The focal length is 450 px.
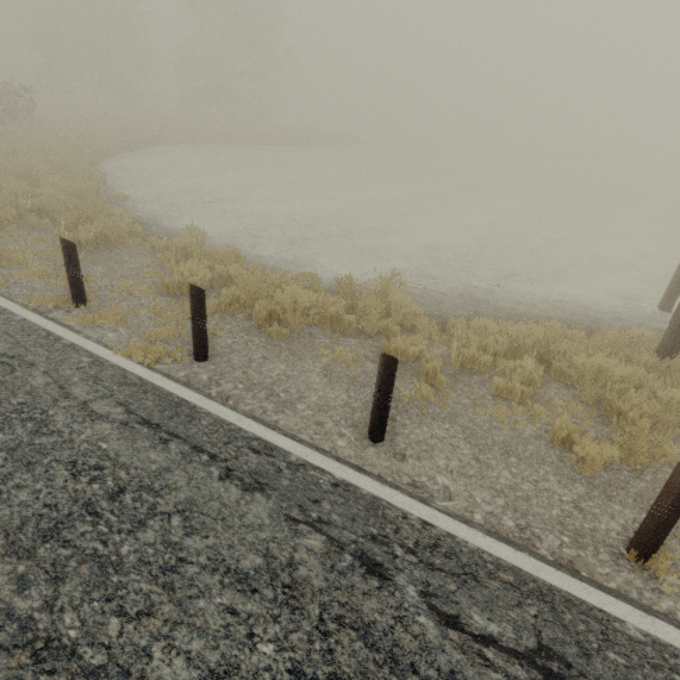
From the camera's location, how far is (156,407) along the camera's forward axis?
4.60 meters

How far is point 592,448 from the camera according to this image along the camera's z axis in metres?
4.37

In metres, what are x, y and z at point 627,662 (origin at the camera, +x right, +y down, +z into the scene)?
(1.82, 2.04, 2.76)

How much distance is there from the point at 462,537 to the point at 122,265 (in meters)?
7.87

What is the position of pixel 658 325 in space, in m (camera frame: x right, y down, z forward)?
(6.55, -0.29, 9.15)

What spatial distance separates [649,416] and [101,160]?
76.5 feet

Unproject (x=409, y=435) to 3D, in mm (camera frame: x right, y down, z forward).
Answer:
(759, 1053, 4862)

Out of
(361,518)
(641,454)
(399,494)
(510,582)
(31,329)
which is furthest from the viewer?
(31,329)

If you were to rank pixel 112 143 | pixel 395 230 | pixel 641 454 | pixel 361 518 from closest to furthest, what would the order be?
pixel 361 518 → pixel 641 454 → pixel 395 230 → pixel 112 143

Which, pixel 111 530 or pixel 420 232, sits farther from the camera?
pixel 420 232

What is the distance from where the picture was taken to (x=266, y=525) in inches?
134

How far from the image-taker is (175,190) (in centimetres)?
1691

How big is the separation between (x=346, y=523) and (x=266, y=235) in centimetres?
1026

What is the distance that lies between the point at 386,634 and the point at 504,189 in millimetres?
29169

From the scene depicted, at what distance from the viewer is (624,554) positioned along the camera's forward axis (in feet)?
12.1

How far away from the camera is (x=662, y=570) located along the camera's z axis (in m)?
3.53

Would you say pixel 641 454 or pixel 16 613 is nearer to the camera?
pixel 16 613

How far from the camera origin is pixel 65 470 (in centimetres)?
368

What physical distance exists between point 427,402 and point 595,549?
7.51 feet

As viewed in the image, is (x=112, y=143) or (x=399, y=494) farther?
(x=112, y=143)
